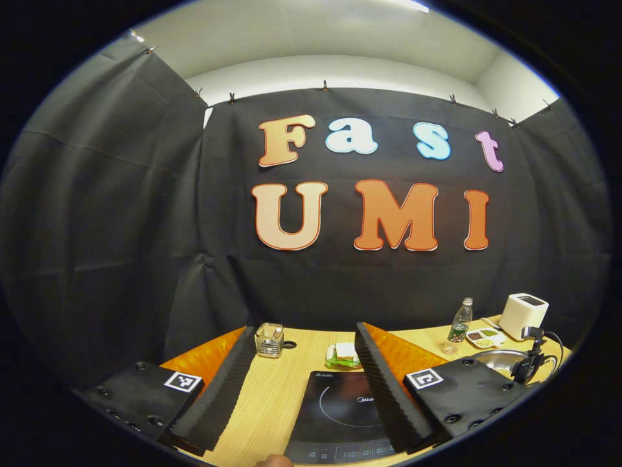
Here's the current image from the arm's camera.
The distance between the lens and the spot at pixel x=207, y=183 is ninety-five centimetres.
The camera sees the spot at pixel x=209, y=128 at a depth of ninety-nine centimetres.
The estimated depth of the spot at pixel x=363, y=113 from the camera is ninety-three centimetres.
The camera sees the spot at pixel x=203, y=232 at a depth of ninety-one centimetres.
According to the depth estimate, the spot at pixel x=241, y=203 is ninety-five centimetres from the camera.
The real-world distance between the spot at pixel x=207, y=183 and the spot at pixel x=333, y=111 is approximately eighty-one centimetres.
